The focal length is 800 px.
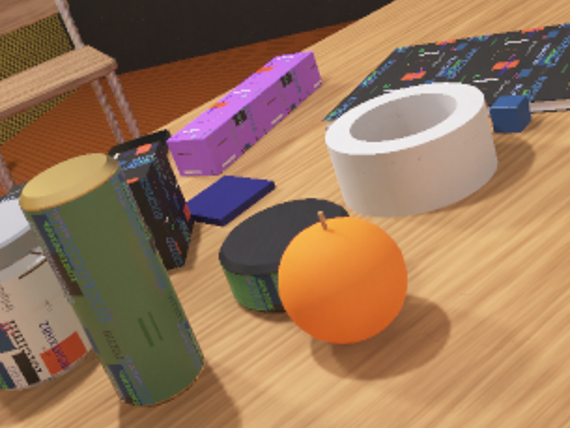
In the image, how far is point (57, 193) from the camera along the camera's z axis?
37.9cm

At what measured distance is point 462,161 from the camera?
0.525 meters

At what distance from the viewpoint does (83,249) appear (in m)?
0.388

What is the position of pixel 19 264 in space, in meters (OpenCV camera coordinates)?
(-0.155, 0.029, 0.463)

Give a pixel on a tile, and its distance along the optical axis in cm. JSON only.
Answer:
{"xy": [228, 199], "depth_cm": 63.7}

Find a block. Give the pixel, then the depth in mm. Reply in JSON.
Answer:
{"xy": [511, 114], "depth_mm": 590}

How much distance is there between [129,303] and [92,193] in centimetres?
6.1

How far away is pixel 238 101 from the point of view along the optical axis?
0.752 m

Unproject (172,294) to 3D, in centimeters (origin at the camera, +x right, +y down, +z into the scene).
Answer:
(-6.0, 4.3, 42.9)

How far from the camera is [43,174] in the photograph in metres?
0.410

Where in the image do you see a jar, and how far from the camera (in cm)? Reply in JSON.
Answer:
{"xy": [4, 299], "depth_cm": 46.0}

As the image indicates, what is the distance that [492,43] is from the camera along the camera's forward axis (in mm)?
754

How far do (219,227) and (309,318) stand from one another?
220mm

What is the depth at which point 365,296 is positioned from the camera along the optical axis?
39.7cm

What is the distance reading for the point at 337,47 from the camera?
94.6 cm
